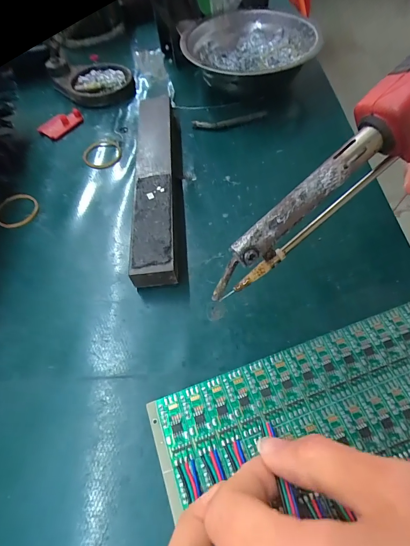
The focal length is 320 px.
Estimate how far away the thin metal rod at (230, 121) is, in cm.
28.9
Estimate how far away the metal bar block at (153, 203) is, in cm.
24.8
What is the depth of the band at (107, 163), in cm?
28.3
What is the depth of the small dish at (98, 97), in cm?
34.5
